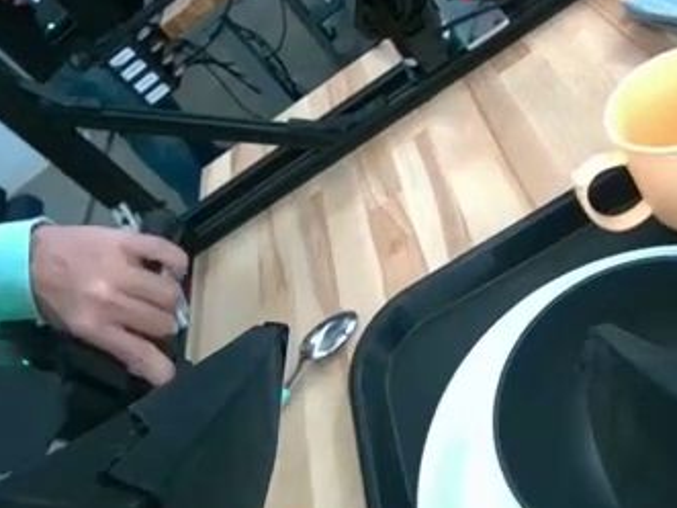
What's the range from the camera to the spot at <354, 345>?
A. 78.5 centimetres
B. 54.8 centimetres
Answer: B
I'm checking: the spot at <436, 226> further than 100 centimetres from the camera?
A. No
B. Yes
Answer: A
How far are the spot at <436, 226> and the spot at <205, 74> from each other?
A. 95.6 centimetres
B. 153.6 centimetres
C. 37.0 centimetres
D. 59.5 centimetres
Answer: B
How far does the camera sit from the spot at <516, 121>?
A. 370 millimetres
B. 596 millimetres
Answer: B
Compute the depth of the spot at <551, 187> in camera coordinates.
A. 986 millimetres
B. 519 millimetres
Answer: B
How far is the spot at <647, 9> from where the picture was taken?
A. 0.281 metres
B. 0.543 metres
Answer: B
